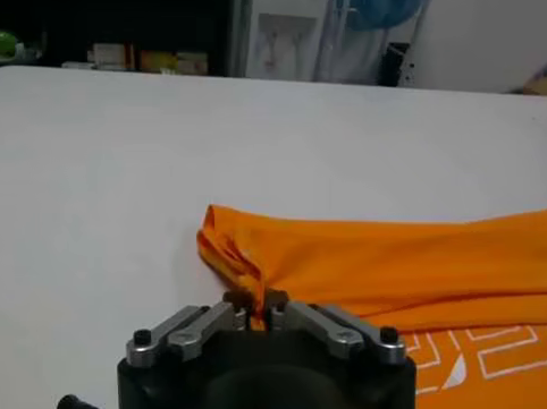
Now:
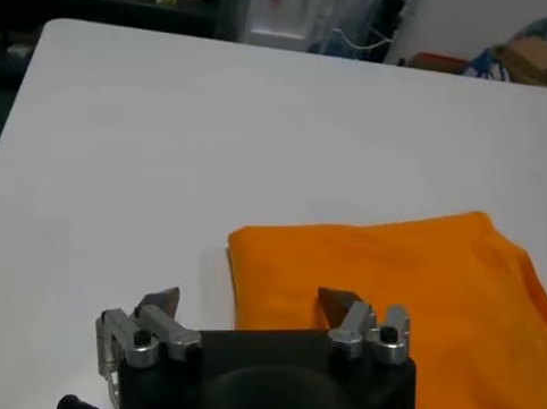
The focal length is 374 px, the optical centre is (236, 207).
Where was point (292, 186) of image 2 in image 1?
[159, 172]
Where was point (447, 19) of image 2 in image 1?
[454, 69]
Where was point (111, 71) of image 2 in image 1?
[30, 99]
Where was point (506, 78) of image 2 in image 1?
hidden
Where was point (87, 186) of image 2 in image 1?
out of view
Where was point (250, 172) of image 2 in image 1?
[120, 163]
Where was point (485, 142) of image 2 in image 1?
[418, 136]
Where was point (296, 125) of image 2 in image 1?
[196, 128]
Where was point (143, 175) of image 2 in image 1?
[6, 165]
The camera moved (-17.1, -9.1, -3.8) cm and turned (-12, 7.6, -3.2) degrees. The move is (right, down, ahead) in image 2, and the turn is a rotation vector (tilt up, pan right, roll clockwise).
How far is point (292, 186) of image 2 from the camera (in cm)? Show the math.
Same point in image 1: (159, 172)
Lens distortion: small
With the camera's turn undone = (159, 172) rotated by (12, -7.6, 3.2) degrees = (105, 81)
Disparity in x = 105 − 292 = -187 px
Pixels from centre = 105 − 236 = -131 px
Depth = (focal length × move right − pixels from centre × move ahead) / disparity = (374 × (-17.1) − (-131) × (-3.8)) / (-187) = (-6395.4 − 497.8) / (-187) = -6893.2 / (-187) = 36.9 cm
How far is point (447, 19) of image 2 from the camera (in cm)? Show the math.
Same point in image 1: (454, 69)
Lens distortion: small
With the camera's turn undone = (454, 69) rotated by (12, -7.6, 3.2) degrees = (419, -3)
Disparity in x = 419 − 447 = -28 px
Pixels from centre = 419 − 236 = 183 px
Depth = (focal length × move right − pixels from centre × move ahead) / disparity = (374 × (-17.1) − 183 × (-3.8)) / (-28) = (-6395.4 − (-695.4)) / (-28) = -5700 / (-28) = 203.6 cm
